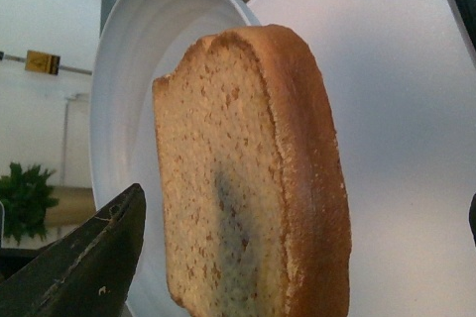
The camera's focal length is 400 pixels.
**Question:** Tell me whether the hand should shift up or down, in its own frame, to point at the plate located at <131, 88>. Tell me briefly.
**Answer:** You'd move down.

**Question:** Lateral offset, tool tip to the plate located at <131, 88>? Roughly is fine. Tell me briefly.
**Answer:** Close to 11 centimeters left.

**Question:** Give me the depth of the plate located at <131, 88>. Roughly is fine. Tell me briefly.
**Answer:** Somewhere near 27 centimeters.

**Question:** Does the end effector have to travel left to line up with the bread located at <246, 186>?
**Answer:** yes

